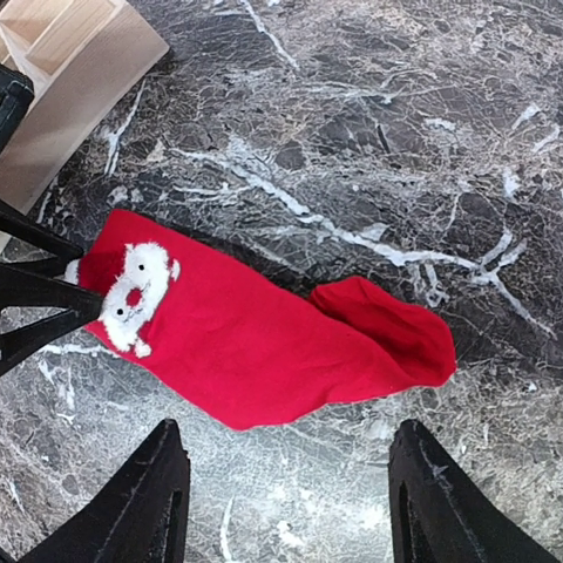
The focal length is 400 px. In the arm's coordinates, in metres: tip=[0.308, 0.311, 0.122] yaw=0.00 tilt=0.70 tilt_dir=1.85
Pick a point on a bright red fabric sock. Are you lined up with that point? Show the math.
Bright red fabric sock: at (256, 354)
Going straight down, the gripper lands at: (339, 364)
Error right in the picture ≈ -0.040 m
Error up in the picture ≈ 0.003 m
Picture right, in the arm's axes = (cos(yaw), sin(yaw)) = (cos(0.00), sin(0.00)) = (1.000, 0.000)
Picture up, in the arm's axes = (-sin(yaw), cos(yaw)) = (0.000, 1.000)
Move = error right * picture right + error up * picture up = -0.040 * (1.000, 0.000) + 0.003 * (0.000, 1.000) = (-0.040, 0.003) m
New position = tip + move = (0.308, 0.311) + (-0.040, 0.003) = (0.268, 0.314) m
Length of the move = sqrt((-0.040)^2 + 0.003^2) = 0.040 m
Lined up (within 0.02 m)? 0.040 >= 0.02, so no
